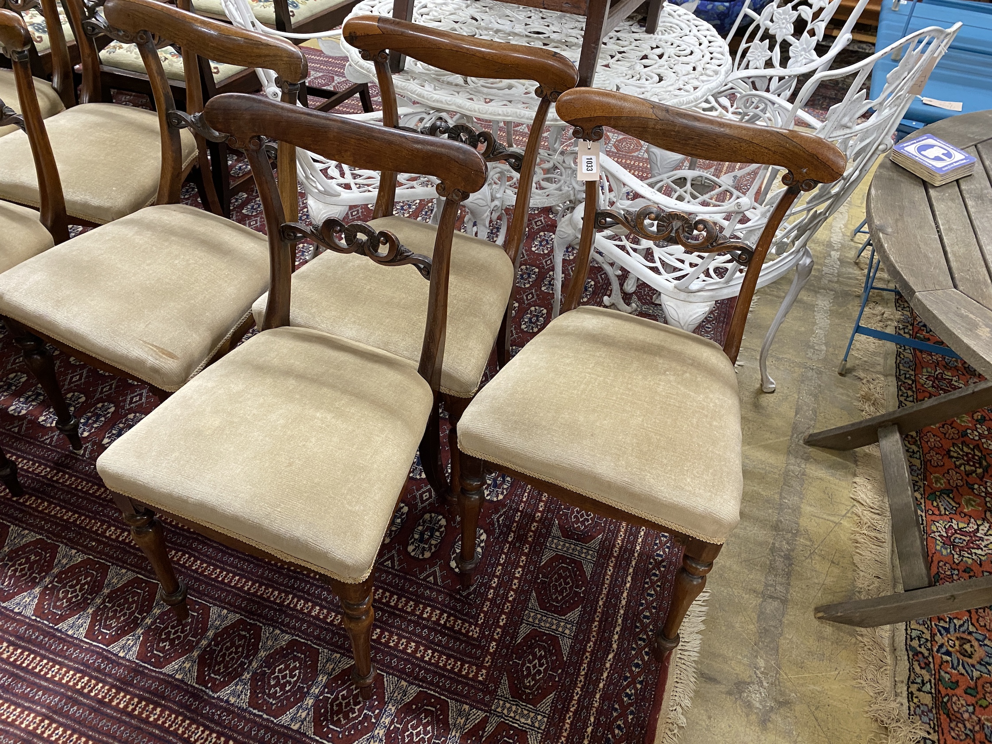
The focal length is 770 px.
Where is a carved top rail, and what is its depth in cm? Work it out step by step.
Position in the image: (346, 141)
Edges: (205, 107), (485, 172)
Span in pixels = √((485 − 205)² + (172 − 107)²) = 287 px
Actual span ≈ 39.8 cm
Distance = focal length × actual span / span in pixels = 770 × 39.8 / 287 = 106.8 cm
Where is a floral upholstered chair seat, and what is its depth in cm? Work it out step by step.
Position in the image: (168, 62)
Edges: (100, 54), (245, 68)
Span in pixels = √((245 − 100)² + (68 − 54)²) = 146 px
Actual span ≈ 41.6 cm
Distance = focal length × actual span / span in pixels = 770 × 41.6 / 146 = 219.4 cm
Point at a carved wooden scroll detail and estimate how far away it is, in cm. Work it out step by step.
Position in the image: (676, 230)
Edges: (596, 212), (753, 250)
Span in pixels = √((753 − 596)² + (250 − 212)²) = 162 px
Actual span ≈ 26.3 cm
Distance = focal length × actual span / span in pixels = 770 × 26.3 / 162 = 125.0 cm
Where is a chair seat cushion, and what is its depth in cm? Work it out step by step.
Position in the image: (284, 449)
Edges: (96, 467), (420, 435)
Span in pixels = √((420 − 96)² + (467 − 435)²) = 326 px
Actual span ≈ 47.1 cm
Distance = focal length × actual span / span in pixels = 770 × 47.1 / 326 = 111.2 cm
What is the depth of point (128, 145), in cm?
172.8
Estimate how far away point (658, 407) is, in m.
1.20
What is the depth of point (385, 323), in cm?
136.0
